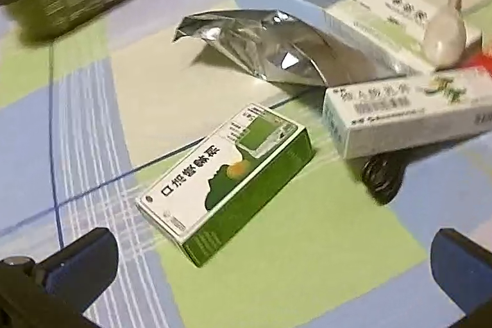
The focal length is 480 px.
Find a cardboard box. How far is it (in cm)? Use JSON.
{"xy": [244, 164], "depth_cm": 30.9}
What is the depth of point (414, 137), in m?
0.295
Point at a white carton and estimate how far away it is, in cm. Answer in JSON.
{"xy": [389, 115], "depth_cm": 28.6}
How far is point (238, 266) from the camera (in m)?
0.289
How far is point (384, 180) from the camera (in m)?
0.300
